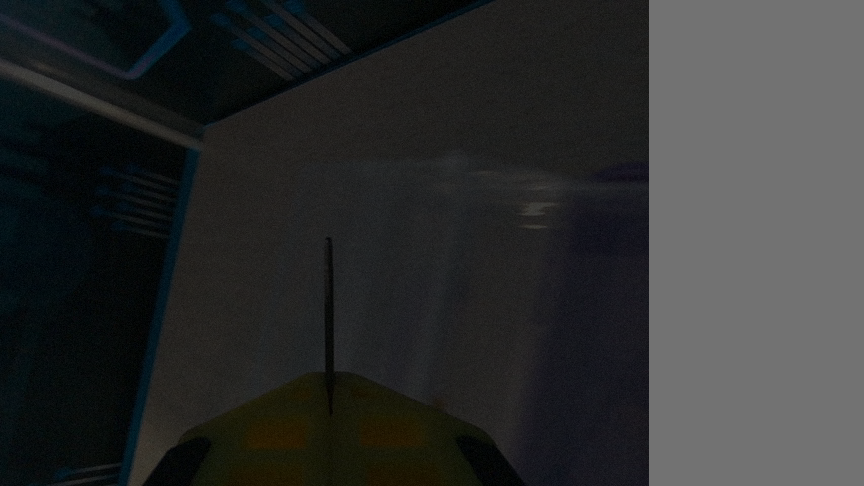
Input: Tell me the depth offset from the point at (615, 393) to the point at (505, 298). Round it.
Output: 2 inches
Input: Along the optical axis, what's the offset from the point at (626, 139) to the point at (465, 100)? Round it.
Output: 4 inches
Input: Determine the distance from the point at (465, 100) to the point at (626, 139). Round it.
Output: 5 inches
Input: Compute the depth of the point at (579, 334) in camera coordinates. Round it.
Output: 10 inches
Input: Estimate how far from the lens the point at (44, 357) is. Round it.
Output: 26 inches
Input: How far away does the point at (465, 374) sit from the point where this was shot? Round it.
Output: 11 inches
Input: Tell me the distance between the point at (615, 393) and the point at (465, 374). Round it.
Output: 4 inches
